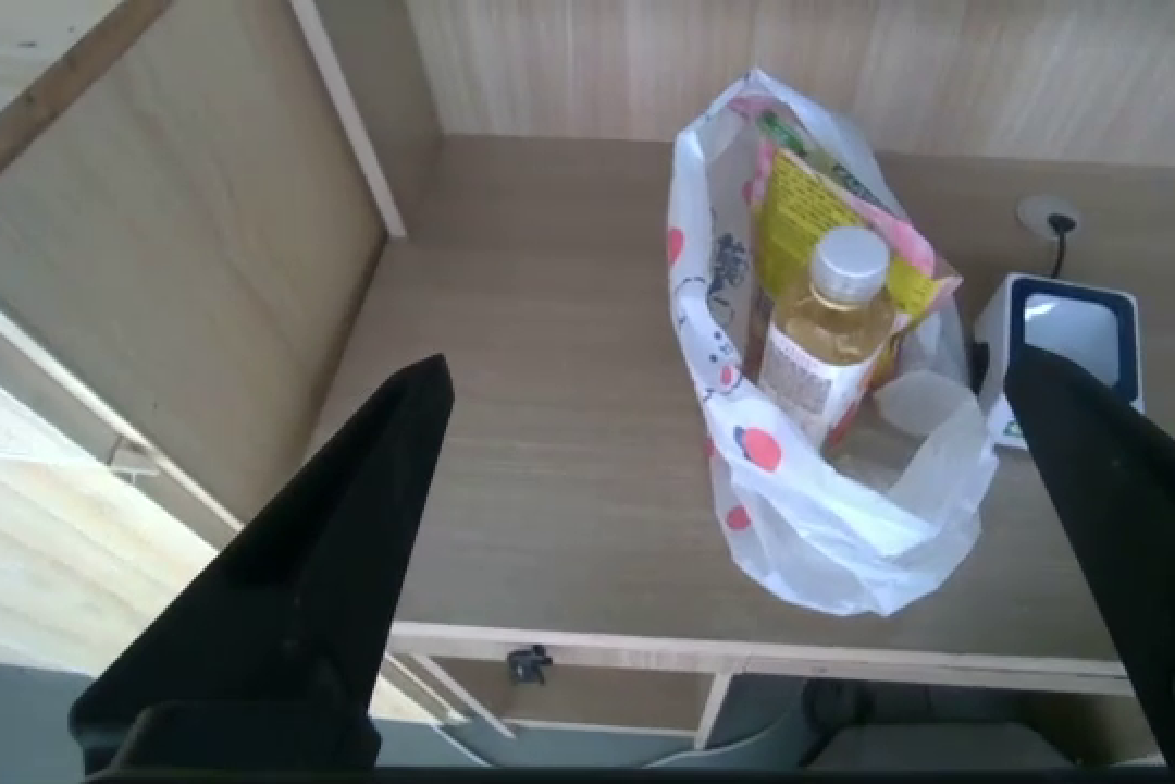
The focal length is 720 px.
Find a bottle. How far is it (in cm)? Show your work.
Position in the image: (836, 314)
Edge pixels: (775, 307), (878, 355)
Size in the image = sqrt((878 - 775)**2 + (355 - 307)**2) = 114 px
Physical size ~ 6.4 cm
Depth = focal length * physical size / size in the image = 720 * 6.4 / 114 = 40.4 cm
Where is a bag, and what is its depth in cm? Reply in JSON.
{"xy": [849, 541], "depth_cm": 39.6}
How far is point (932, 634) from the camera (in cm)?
44.0
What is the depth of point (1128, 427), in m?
0.102
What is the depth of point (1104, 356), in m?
0.488
